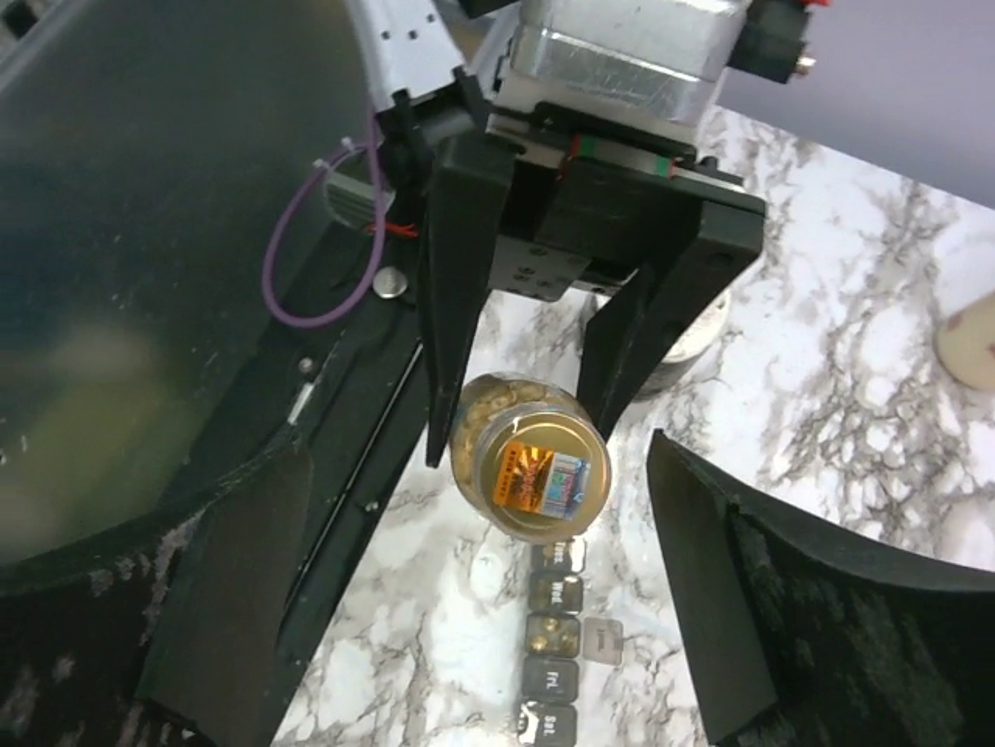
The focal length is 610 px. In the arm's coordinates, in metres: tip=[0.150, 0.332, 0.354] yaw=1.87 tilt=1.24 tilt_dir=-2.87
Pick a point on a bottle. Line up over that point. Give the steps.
Bottle: pixel (530, 462)
Going straight down, the gripper lands at: (472, 478)
Error right in the picture ≈ 0.017 m
Error up in the picture ≈ 0.003 m
Picture right, in the arm's axes = (cos(yaw), sin(yaw)) = (cos(1.87), sin(1.87)) = (-0.295, 0.956)
Picture up, in the arm's axes = (-sin(yaw), cos(yaw)) = (-0.956, -0.295)
Move = error right · picture right + error up · picture up = 0.017 · (-0.295, 0.956) + 0.003 · (-0.956, -0.295) = (-0.008, 0.015) m
Goal = tip + move = (0.150, 0.332) + (-0.008, 0.015) = (0.142, 0.347) m
Length of the move = √((-0.008)² + 0.015²) = 0.017 m
Lined up to begin with (within 0.02 m)? 0.017 < 0.02, so yes
